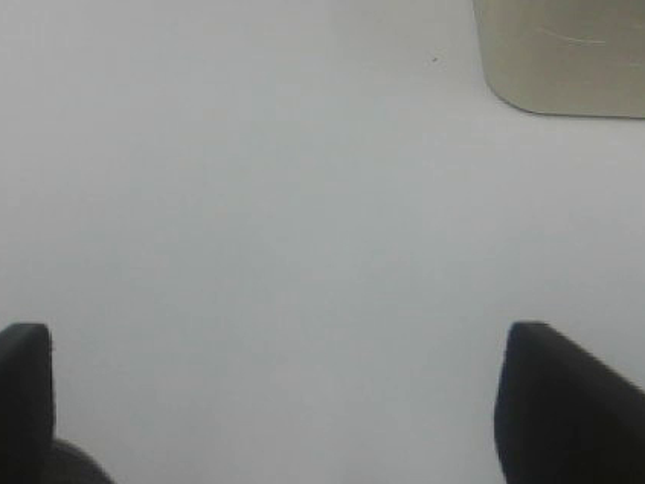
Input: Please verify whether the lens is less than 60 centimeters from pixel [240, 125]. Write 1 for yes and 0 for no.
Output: 1
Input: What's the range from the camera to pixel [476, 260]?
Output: Roughly 38.0 centimeters from the viewpoint.
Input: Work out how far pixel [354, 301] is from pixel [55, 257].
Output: About 14.5 centimeters apart.
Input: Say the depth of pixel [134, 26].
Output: Roughly 43.8 centimeters.
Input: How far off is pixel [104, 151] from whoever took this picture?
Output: About 39.4 centimeters from the camera.
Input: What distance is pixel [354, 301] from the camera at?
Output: The depth is 36.4 centimeters.
